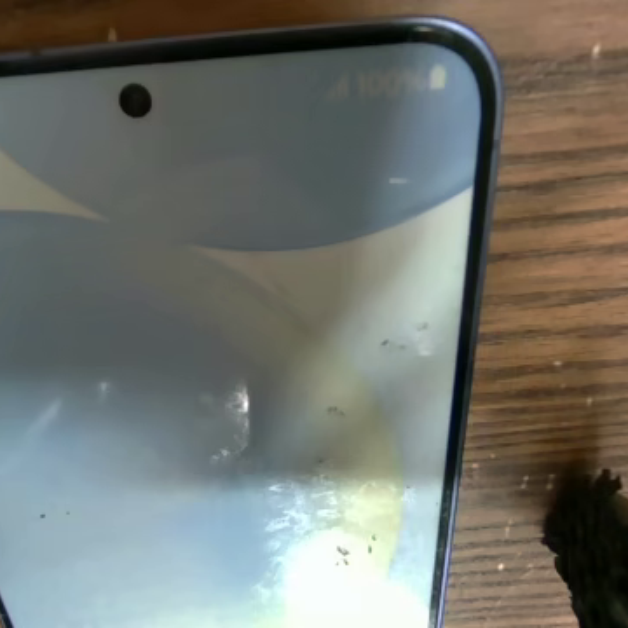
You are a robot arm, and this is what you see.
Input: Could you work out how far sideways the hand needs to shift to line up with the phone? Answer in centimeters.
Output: Left by 1.0 cm.
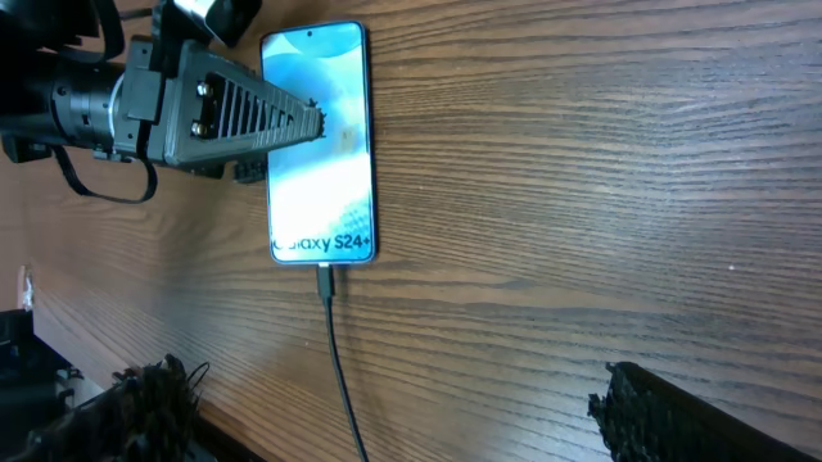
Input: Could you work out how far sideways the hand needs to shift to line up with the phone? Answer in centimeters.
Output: Left by 6.3 cm.
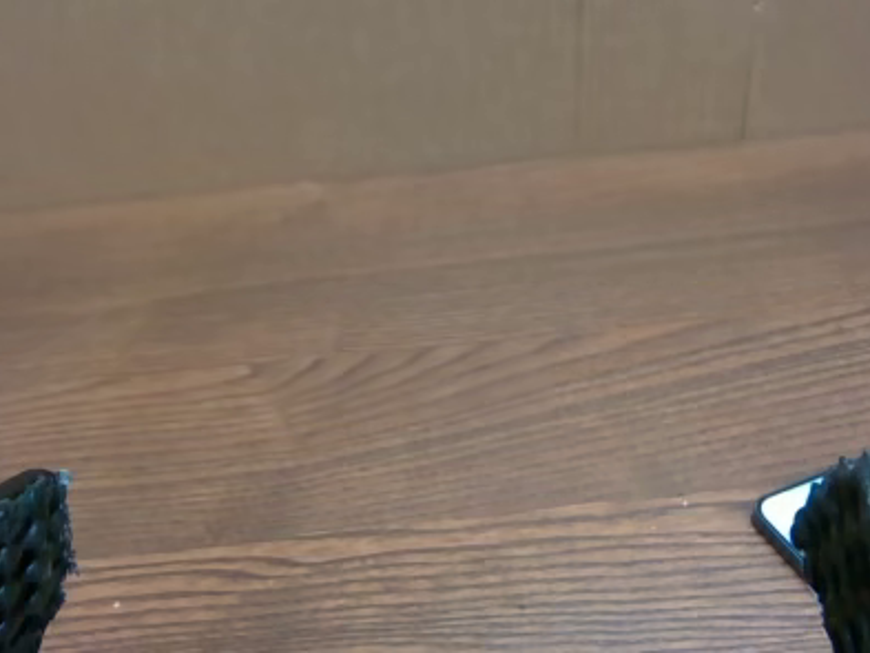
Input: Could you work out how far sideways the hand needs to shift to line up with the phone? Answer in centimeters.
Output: Right by 14.4 cm.
